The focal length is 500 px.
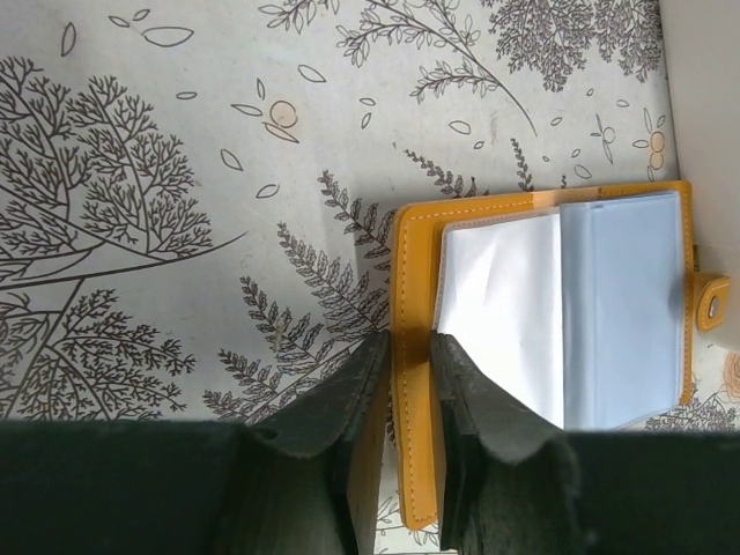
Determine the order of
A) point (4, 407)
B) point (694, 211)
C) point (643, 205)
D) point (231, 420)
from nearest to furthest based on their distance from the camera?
point (4, 407), point (231, 420), point (643, 205), point (694, 211)

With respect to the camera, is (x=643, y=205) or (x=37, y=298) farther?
(x=643, y=205)

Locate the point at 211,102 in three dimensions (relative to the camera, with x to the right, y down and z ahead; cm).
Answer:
(-4.0, -4.5, 13.2)

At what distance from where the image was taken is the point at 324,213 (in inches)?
5.80

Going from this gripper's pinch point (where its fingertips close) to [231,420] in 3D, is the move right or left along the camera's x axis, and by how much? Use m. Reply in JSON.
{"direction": "left", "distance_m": 0.051}

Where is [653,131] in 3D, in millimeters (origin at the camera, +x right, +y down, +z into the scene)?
(123, -63, 203)

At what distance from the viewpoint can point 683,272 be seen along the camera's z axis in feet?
0.654

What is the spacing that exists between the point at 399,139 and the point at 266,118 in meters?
0.041

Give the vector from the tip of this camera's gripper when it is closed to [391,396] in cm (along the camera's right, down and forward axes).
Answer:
(-0.6, 1.7, 0.8)

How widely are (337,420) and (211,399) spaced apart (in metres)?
0.071

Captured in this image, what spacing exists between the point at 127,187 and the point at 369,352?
2.79 inches

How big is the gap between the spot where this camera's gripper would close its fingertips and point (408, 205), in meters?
0.041

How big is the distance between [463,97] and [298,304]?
0.086 meters

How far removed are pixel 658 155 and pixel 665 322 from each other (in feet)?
0.239

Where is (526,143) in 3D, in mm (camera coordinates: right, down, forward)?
(57, -48, 175)

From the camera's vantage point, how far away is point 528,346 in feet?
0.571

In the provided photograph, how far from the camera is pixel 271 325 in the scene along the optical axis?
0.475 feet

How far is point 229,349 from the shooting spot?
0.141 meters

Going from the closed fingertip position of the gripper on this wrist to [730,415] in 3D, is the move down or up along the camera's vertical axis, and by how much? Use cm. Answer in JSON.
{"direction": "down", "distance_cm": 5.7}

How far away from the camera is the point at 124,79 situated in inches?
4.86

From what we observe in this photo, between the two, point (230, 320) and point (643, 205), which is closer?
point (230, 320)

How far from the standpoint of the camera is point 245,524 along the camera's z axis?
4.0 cm

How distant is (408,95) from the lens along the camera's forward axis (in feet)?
0.505

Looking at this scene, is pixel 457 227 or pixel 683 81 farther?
pixel 683 81

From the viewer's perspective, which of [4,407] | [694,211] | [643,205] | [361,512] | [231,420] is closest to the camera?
[361,512]

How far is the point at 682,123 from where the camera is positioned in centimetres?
20.4

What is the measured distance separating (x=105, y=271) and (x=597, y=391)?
0.170 meters
